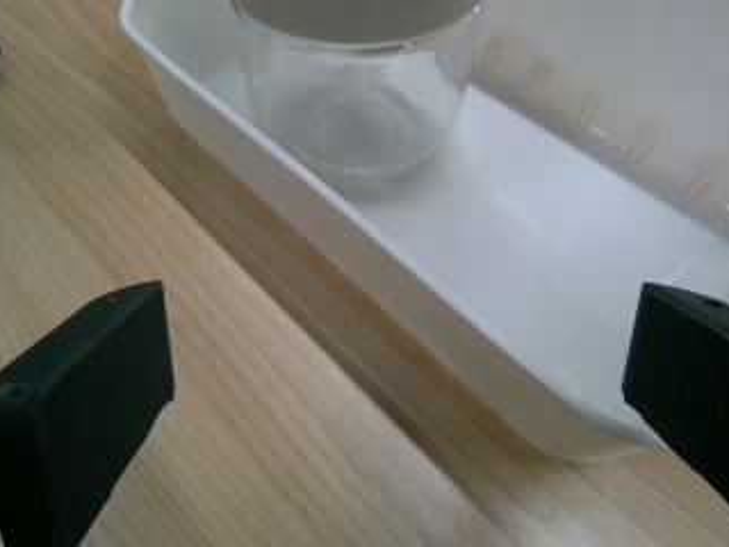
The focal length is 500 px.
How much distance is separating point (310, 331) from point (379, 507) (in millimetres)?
58

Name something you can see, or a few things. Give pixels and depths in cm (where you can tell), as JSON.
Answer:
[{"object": "tray wall", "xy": [326, 245], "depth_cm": 15.8}, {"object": "clear jar", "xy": [361, 96]}]

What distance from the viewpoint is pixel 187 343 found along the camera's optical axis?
0.532 ft

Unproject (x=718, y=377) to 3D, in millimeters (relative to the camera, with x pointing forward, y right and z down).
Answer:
(74, 52, 15)

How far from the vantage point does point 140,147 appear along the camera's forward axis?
211 millimetres

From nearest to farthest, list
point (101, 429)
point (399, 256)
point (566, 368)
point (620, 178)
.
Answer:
1. point (101, 429)
2. point (399, 256)
3. point (566, 368)
4. point (620, 178)

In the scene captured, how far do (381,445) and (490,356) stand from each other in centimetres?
4.9

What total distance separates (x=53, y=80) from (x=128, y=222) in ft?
0.34

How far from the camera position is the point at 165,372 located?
0.278 ft

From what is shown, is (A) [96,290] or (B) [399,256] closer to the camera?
(B) [399,256]

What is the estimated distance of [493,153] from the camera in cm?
20.9

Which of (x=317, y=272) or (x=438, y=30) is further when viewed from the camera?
(x=317, y=272)

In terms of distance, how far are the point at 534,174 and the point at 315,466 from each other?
0.14m

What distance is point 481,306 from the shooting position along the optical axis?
170 mm

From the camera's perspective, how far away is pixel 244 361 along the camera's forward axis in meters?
0.16

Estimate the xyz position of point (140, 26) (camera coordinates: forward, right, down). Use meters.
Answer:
(0.180, -0.083, -0.091)

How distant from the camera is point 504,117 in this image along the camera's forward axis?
221 millimetres

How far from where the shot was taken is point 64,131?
0.708ft
